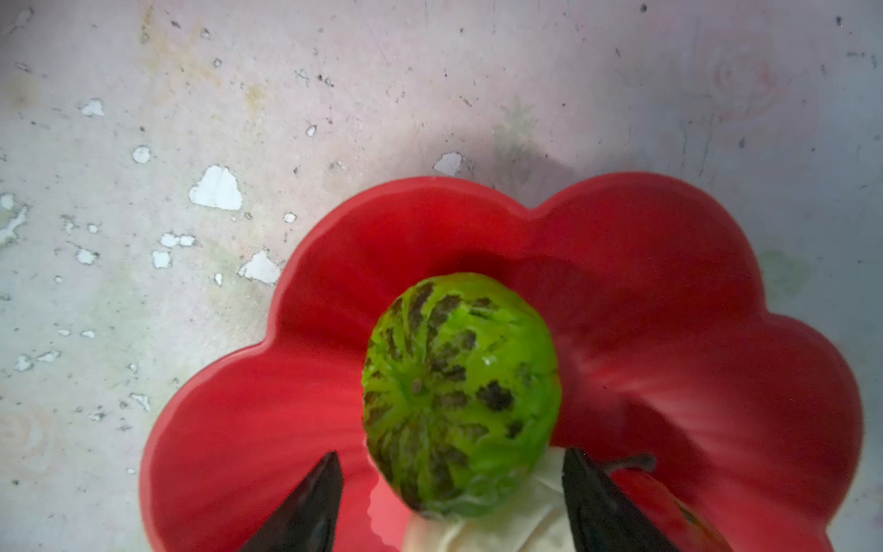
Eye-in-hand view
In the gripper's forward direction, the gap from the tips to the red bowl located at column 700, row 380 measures 4.2 cm.
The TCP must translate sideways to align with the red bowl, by 11.1 cm right.
